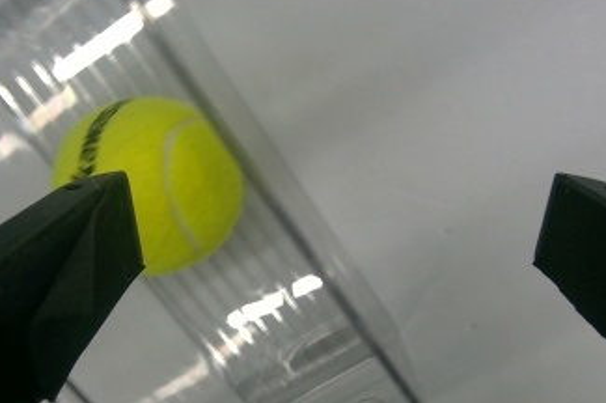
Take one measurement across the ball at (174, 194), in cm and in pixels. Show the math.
Actual size ≈ 6.5 cm
Edge pixels: (90, 115), (224, 242)
Size in the image = √((224 − 90)² + (242 − 115)²) = 185 px
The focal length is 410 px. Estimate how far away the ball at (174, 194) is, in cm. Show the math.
Distance from the camera = focal length × actual size / size in the image = 410 × 6.5 / 185 = 14.4 cm
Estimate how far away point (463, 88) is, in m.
0.18
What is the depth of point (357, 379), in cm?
22.0
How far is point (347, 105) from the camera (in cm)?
18.4
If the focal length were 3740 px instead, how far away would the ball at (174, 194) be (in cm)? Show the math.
Distance from the camera = focal length × actual size / size in the image = 3740 × 6.5 / 185 = 131.4 cm
